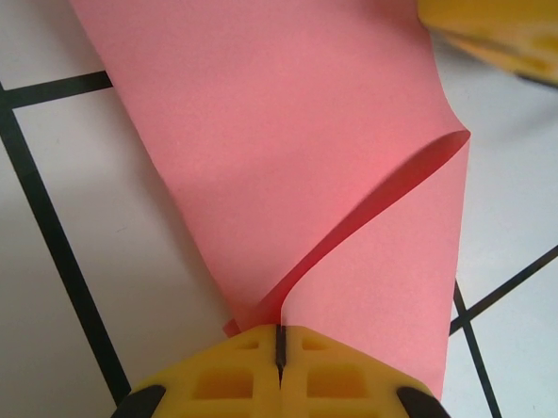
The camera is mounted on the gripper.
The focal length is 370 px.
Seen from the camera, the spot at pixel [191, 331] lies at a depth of 8.8 centimeters.
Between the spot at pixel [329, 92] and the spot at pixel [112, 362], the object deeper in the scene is the spot at pixel [329, 92].
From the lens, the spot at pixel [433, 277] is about 11.7 centimeters away.
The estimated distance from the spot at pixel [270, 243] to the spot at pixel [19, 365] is 5.9 centimeters.
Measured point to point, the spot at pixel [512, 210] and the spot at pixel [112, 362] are 13.9 centimeters apart.
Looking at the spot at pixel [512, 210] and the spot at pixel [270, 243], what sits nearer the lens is the spot at pixel [270, 243].
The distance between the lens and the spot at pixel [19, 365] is 7.4 centimeters.
